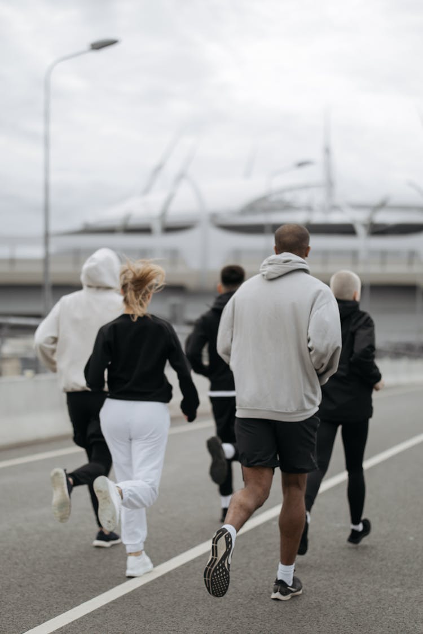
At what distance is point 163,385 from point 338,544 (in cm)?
179

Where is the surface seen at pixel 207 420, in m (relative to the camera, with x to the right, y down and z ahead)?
(-0.06, 1.75, 15.05)

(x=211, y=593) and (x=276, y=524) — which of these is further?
(x=276, y=524)

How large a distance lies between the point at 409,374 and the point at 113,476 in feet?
89.8

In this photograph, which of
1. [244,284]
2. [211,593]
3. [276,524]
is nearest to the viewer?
[211,593]

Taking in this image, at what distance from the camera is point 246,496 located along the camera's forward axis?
4488 millimetres

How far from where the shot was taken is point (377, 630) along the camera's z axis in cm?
424

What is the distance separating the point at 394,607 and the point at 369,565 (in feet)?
2.78

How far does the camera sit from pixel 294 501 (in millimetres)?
4664

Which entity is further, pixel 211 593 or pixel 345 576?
pixel 345 576

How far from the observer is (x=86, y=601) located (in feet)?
15.3

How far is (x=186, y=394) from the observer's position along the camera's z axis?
5414mm

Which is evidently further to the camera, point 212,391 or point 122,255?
point 212,391

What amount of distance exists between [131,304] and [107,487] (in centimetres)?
110

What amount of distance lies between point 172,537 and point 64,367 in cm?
140

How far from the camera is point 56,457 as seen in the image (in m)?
9.96

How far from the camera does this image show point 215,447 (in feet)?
20.9

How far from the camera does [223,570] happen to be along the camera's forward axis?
4.09 metres

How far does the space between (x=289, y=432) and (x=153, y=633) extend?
3.90ft

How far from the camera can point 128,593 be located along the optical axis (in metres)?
4.82

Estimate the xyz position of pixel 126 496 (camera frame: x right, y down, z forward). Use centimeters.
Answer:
(-47, 100, 493)

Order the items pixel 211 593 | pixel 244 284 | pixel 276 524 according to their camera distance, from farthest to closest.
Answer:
1. pixel 276 524
2. pixel 244 284
3. pixel 211 593

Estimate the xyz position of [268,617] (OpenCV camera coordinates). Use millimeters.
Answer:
(285, 1498, 4438)
